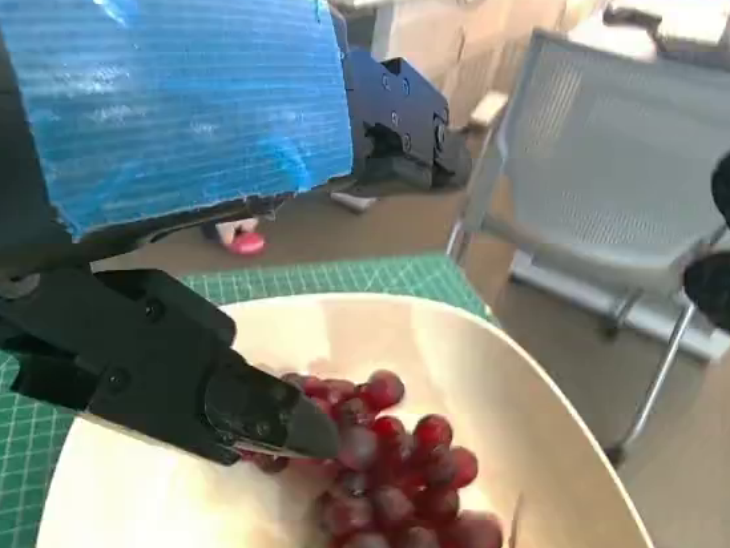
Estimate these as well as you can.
Input: What is the depth value of the spot at pixel (380, 450)? Roughly is fine.
Output: I'd say 0.23 m.
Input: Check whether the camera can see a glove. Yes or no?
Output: no
Input: How far is the spot at pixel (133, 515) from me, looking through this camera? Roughly is fine.
Output: 0.22 m or so.
Input: Point to any grapes, then give the depth in m.
Output: (388, 495), 0.23 m
